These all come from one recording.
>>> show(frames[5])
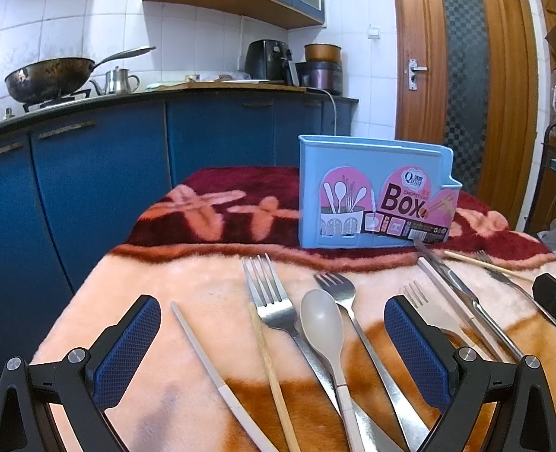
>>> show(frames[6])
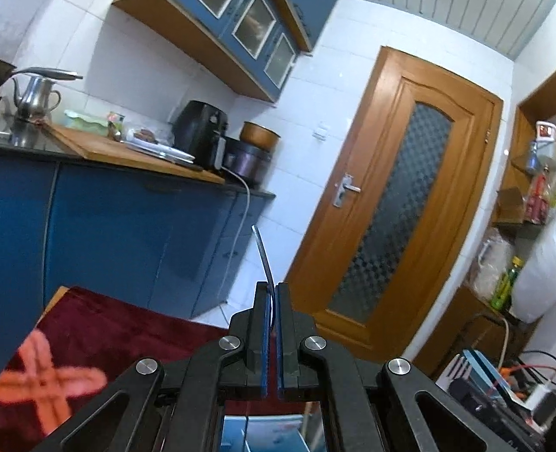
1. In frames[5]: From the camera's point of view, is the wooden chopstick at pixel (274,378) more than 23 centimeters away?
No.
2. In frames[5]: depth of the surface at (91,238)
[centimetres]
56.8 centimeters.
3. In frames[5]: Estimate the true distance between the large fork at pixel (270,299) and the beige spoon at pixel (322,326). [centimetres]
4.7 centimeters.
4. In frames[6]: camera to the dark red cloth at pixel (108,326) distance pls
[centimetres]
32.7 centimeters.
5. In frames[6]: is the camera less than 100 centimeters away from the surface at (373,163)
No.
